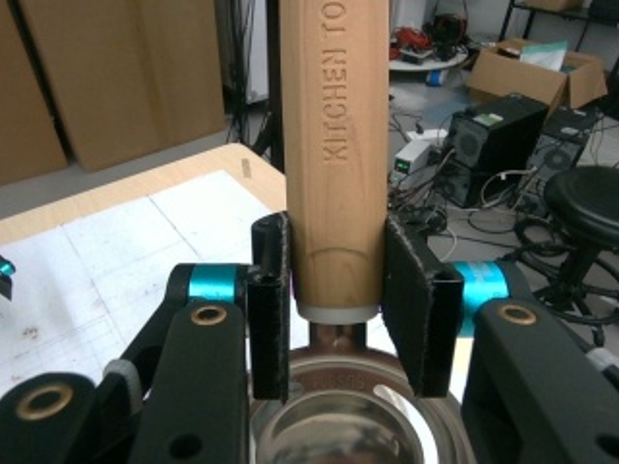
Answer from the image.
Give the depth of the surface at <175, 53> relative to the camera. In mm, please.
1800
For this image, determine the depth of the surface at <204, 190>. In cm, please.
65.5
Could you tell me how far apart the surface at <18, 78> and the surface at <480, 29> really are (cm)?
300.1
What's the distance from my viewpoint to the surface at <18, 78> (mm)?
1553
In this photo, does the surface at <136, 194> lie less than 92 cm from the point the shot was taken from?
yes
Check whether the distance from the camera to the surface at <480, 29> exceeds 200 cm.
yes
